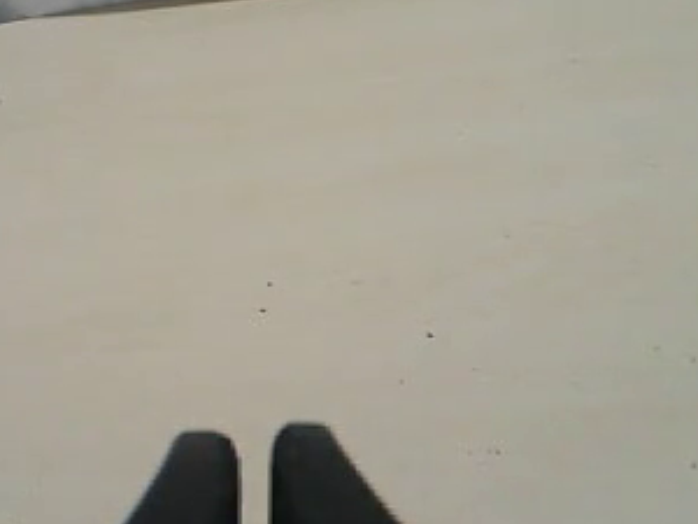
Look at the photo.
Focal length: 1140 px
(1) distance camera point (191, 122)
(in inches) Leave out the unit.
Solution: 22.9
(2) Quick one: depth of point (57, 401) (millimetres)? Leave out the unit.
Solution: 421
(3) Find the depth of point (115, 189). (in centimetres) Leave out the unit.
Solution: 53.9
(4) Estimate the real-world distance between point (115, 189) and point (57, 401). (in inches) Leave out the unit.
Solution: 5.8
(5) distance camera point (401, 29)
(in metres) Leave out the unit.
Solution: 0.628
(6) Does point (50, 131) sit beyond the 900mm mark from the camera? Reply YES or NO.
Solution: NO
